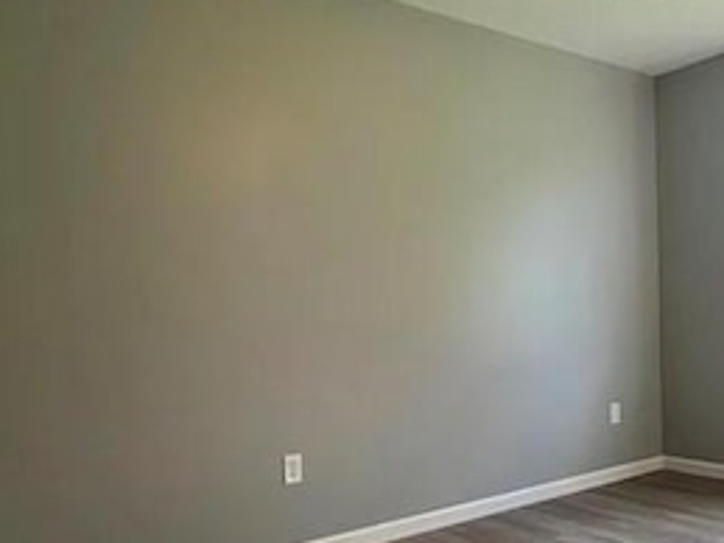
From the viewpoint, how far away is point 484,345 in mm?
3635

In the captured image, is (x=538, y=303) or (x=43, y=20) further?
(x=538, y=303)

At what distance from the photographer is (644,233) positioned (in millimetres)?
4339

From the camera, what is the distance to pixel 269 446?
3.06 meters

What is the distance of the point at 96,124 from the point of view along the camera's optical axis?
9.32ft

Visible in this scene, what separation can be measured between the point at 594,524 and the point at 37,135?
2.88 metres

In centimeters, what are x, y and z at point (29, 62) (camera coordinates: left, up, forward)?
(110, 70, 276)

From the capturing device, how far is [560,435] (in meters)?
3.88

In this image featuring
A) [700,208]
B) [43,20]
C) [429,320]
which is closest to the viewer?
[43,20]

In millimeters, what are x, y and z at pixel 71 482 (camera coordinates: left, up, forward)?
(998, -770, 2699)

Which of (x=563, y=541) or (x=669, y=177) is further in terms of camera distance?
(x=669, y=177)

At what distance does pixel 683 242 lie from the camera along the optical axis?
422cm

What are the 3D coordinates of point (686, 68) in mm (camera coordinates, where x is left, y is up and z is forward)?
(-2083, 1282, 4255)

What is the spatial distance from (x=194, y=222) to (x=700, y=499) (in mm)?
2943

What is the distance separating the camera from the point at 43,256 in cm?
272

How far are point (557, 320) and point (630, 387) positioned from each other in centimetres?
78

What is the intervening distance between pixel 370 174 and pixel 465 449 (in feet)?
4.78

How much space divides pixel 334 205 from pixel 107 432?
1.30 metres

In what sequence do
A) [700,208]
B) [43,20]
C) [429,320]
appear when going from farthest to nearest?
[700,208] > [429,320] > [43,20]

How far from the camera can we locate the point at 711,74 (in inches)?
161

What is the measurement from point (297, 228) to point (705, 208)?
258 cm

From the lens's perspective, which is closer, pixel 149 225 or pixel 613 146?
pixel 149 225

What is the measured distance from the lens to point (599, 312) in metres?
4.11
